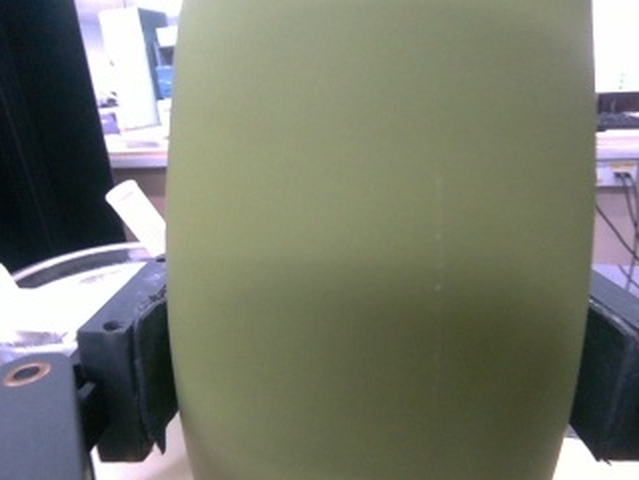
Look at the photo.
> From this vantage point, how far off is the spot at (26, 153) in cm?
~129.3 centimetres
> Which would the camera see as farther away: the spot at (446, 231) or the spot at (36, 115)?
the spot at (36, 115)
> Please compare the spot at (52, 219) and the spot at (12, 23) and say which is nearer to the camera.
the spot at (12, 23)
